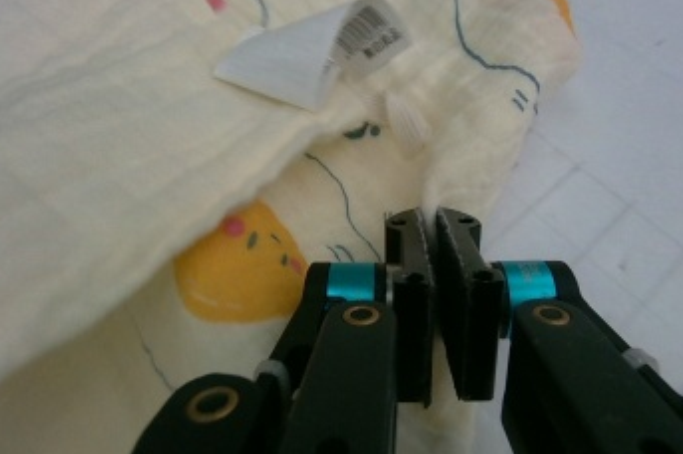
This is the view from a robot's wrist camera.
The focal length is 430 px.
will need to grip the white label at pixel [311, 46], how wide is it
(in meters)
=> About 0.025 meters across.
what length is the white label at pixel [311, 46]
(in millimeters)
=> Looks like 53 millimeters.
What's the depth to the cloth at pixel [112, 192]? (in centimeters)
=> Somewhere near 11.2 centimeters.
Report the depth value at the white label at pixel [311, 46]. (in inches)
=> Approximately 5.0 inches.
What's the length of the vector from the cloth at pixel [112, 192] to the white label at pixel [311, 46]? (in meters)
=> Just about 0.068 meters.
